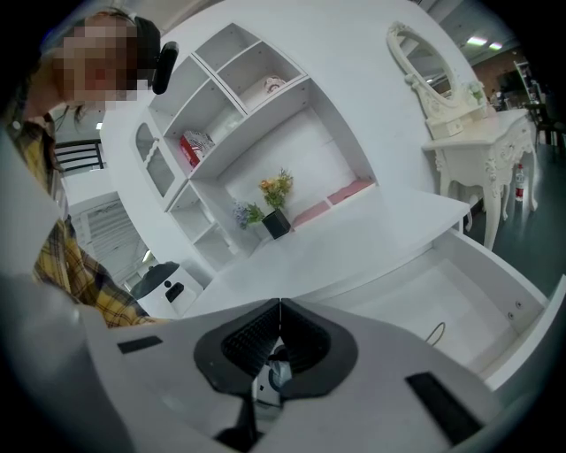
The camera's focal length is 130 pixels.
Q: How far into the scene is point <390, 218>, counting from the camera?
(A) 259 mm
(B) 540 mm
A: (A) 259 mm
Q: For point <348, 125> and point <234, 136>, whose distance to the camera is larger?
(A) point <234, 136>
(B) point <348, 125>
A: (A) point <234, 136>
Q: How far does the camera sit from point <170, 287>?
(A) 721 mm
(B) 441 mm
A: (A) 721 mm
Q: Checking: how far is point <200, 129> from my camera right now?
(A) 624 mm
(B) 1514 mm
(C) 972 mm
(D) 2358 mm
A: (A) 624 mm
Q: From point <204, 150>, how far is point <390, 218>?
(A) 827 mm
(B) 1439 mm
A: (A) 827 mm
